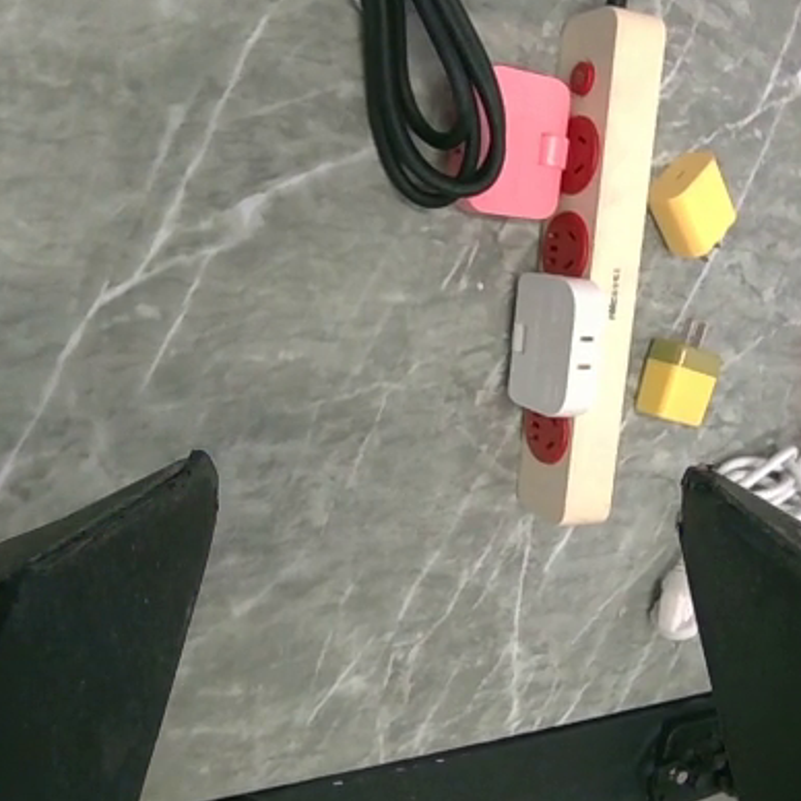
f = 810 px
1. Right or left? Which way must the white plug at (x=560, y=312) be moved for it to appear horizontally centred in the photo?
Left
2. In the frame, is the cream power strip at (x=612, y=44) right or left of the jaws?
Right
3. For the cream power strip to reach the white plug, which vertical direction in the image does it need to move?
Down
